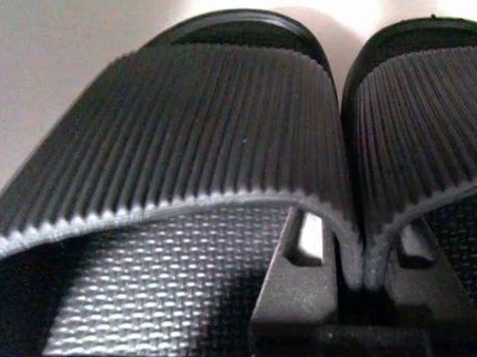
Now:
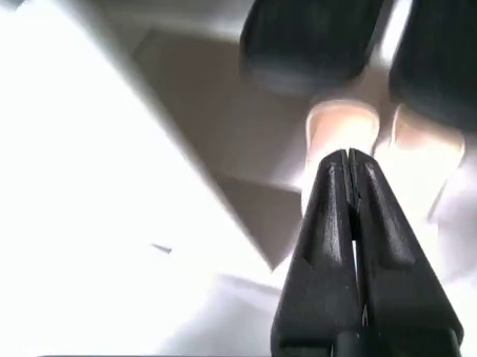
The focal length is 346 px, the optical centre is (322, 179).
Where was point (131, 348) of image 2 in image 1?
out of view
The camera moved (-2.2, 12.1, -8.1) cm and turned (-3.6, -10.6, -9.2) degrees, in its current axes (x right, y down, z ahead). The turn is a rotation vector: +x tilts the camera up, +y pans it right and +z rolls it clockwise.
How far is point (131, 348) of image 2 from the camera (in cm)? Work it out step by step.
Same point in image 1: out of view, so can't triangulate
Depth by eye ≈ 67.8 cm
